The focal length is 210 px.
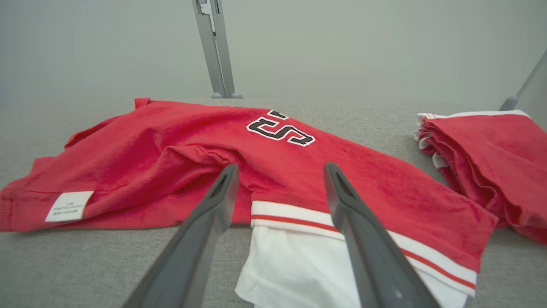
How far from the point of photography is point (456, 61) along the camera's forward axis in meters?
0.602

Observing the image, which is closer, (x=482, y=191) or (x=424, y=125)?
(x=482, y=191)

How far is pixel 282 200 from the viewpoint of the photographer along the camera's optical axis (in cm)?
15.7

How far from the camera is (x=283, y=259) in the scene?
13.4cm

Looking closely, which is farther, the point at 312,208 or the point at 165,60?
the point at 165,60

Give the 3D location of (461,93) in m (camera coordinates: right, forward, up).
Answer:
(0.618, 0.664, 0.196)

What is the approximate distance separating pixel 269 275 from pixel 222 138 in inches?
4.62

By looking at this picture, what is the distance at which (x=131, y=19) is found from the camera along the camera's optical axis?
0.582m

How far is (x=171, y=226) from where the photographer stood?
18.1 cm

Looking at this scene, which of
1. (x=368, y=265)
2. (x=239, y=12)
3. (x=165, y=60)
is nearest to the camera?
(x=368, y=265)

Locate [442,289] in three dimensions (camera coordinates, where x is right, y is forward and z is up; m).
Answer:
(0.109, 0.128, -0.087)

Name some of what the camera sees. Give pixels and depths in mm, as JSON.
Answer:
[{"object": "white sleeve", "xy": [308, 265], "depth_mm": 130}, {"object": "garment", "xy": [170, 158], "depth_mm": 178}]

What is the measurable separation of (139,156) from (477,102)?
0.966 meters

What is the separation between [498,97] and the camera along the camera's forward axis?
2.174 feet

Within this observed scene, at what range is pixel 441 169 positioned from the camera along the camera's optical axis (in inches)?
8.75

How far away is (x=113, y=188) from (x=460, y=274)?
28.4 centimetres

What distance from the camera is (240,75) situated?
2.202ft

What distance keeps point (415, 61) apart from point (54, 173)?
81.3cm
